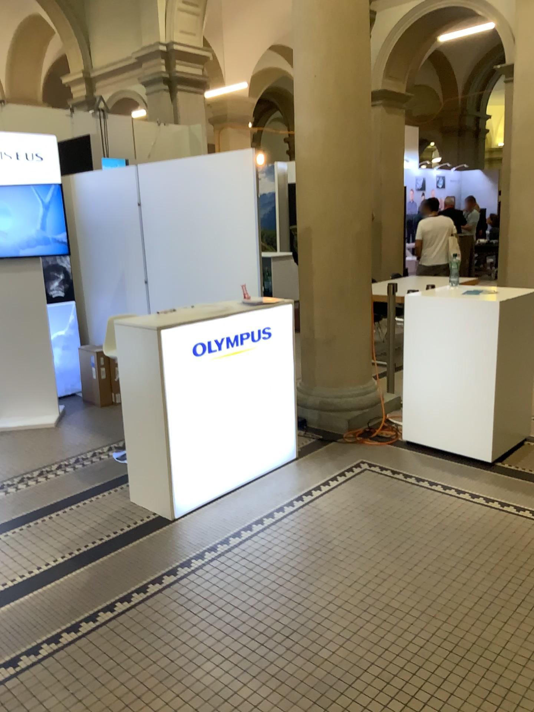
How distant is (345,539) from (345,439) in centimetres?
138

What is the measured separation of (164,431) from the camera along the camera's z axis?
299 cm

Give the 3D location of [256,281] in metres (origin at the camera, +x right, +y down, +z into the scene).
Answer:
(-0.08, -0.50, 4.04)

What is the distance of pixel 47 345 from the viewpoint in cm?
470

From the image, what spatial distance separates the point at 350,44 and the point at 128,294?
8.15ft

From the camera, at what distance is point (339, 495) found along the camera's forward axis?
10.7ft

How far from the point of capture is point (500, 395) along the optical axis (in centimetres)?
347

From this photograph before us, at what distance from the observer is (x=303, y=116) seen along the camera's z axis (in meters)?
3.98

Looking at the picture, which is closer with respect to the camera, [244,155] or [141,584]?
[141,584]

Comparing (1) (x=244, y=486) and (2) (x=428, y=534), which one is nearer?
(2) (x=428, y=534)

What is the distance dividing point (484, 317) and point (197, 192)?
212cm

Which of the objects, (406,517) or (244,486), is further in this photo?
(244,486)

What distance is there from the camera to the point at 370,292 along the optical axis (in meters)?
4.34

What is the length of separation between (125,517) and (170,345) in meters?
0.95

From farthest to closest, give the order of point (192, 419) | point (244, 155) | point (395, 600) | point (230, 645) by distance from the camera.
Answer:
point (244, 155)
point (192, 419)
point (395, 600)
point (230, 645)

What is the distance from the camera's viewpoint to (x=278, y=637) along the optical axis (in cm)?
218

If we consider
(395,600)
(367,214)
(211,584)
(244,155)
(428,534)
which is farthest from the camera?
(367,214)

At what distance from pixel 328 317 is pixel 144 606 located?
2.47 metres

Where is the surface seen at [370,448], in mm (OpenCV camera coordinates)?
(677, 624, 3957)

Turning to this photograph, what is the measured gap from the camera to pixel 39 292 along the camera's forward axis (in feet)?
15.0

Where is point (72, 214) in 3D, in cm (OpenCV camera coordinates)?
(-151, -108, 459)

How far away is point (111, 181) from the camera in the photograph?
15.1 ft

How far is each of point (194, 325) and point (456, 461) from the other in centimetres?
183
